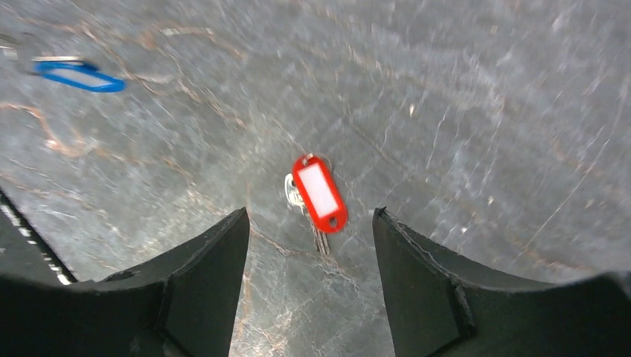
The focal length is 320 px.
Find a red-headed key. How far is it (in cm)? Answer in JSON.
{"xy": [312, 175], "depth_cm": 19.1}
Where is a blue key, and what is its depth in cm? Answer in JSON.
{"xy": [82, 76], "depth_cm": 21.3}
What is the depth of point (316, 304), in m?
0.191
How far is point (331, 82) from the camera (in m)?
0.205
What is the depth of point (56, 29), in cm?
21.8
